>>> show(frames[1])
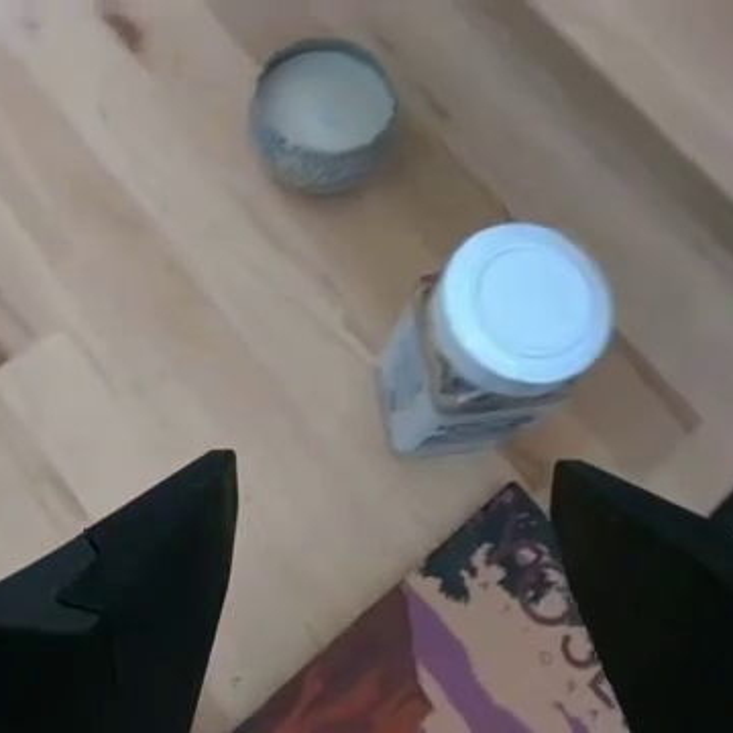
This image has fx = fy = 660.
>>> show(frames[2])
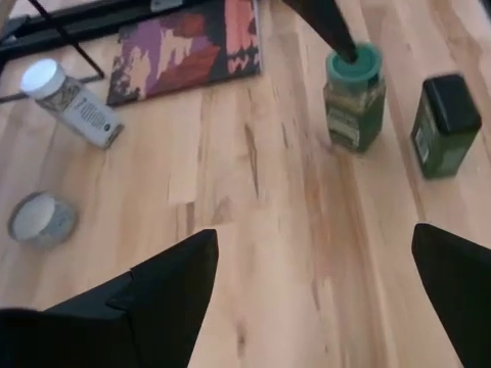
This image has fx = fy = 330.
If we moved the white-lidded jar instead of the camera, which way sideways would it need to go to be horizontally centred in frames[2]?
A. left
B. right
B
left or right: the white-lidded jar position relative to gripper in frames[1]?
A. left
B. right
B
